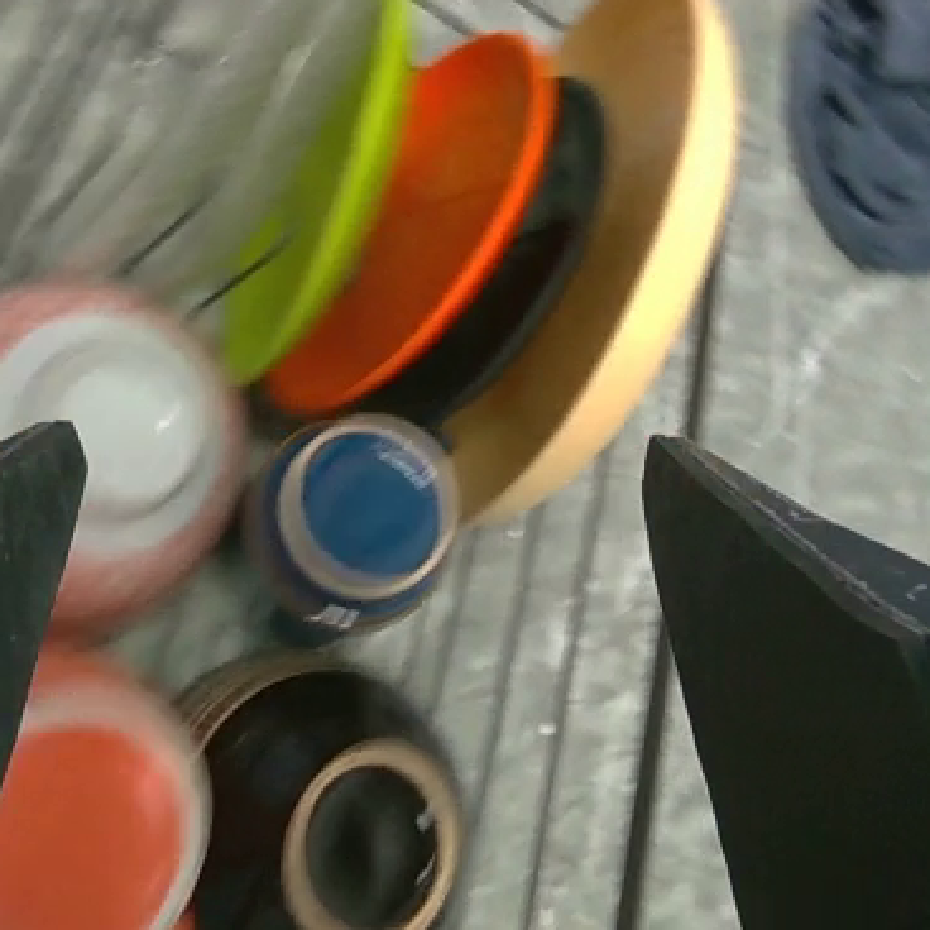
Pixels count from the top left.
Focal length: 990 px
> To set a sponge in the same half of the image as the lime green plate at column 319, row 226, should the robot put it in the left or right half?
Left.
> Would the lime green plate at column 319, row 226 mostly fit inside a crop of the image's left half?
Yes.
